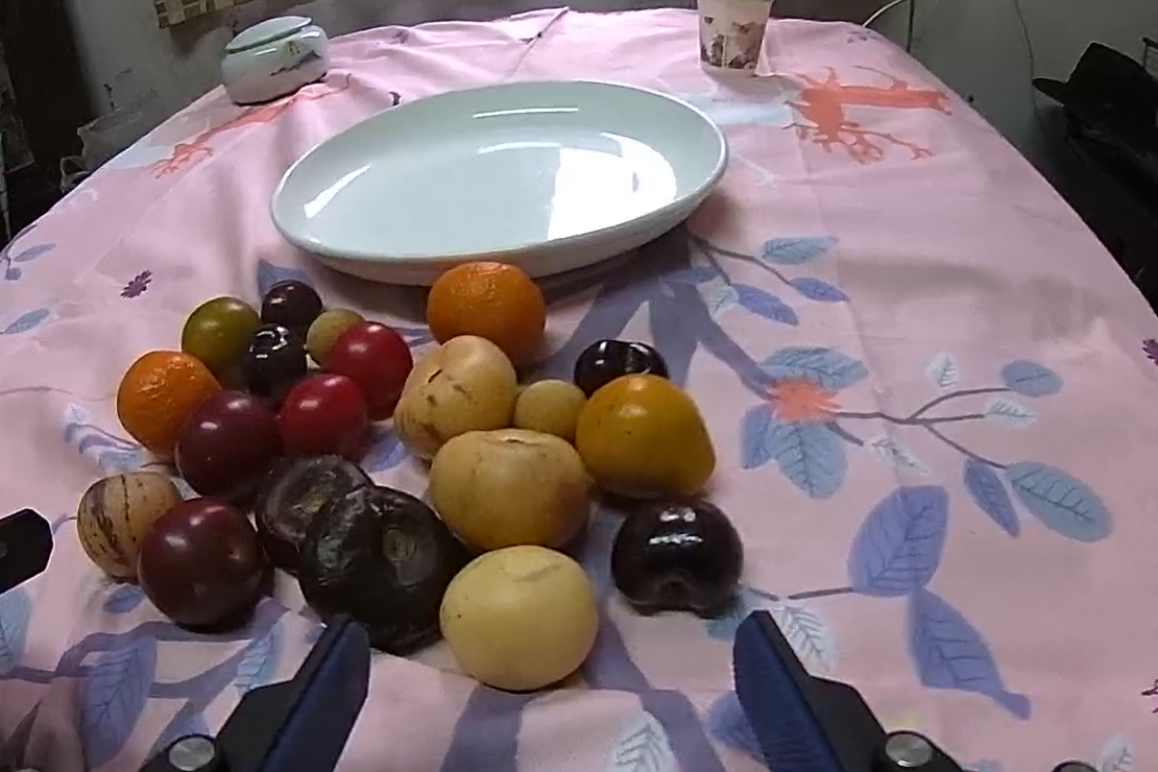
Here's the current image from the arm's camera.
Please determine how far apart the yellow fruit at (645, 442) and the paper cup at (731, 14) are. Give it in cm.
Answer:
47.9 cm
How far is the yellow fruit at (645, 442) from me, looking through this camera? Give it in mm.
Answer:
184 mm
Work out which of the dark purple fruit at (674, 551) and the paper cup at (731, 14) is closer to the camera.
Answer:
the dark purple fruit
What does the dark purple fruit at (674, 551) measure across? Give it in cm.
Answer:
3.6 cm
